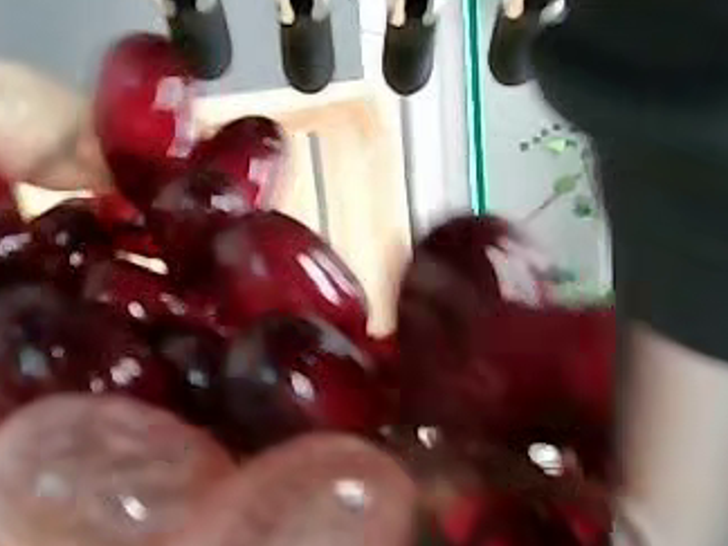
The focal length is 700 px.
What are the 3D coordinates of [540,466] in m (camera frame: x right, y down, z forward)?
(0.026, 0.029, 0.104)

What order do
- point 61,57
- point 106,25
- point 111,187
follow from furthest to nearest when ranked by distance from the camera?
point 106,25 > point 61,57 > point 111,187

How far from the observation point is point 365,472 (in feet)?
0.29

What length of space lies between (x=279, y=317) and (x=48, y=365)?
35mm

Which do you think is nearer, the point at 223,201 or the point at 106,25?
the point at 223,201

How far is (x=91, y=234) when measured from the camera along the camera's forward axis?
14.1 cm

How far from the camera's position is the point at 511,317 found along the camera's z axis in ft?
0.35

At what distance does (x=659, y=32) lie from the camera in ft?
0.17

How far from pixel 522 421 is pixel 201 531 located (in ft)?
0.16

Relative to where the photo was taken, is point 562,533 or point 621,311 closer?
point 621,311

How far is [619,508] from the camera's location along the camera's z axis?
7.9cm

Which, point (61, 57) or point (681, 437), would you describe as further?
point (61, 57)

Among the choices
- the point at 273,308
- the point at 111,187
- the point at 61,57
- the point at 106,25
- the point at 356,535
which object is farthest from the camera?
the point at 106,25

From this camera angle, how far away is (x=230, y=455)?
4.01 inches

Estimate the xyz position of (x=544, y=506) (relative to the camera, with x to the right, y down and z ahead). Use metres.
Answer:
(0.026, 0.034, 0.099)

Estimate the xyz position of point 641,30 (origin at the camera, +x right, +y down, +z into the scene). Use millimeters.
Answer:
(21, -19, 55)

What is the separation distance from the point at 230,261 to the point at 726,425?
0.09 m

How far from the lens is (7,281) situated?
0.13m

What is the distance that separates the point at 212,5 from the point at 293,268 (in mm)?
61

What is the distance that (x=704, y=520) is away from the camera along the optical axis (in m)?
0.07

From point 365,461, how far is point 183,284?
59mm

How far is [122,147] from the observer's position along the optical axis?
142mm

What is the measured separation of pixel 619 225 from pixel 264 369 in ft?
0.20
